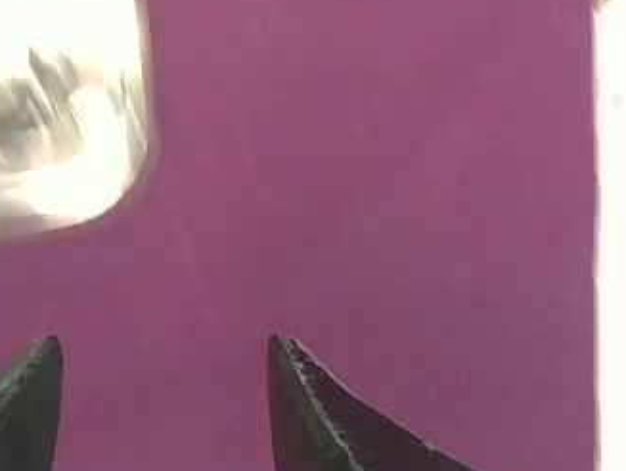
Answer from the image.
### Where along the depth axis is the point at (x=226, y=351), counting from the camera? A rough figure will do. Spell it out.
twenty-nine centimetres

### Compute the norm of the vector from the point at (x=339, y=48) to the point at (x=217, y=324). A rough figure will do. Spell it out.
eleven centimetres

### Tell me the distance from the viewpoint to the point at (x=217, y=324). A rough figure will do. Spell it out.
twenty-eight centimetres

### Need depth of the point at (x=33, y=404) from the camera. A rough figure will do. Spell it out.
eleven centimetres

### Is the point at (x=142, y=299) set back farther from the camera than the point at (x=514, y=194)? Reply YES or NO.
NO

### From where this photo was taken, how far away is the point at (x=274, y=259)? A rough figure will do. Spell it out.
twenty-nine centimetres

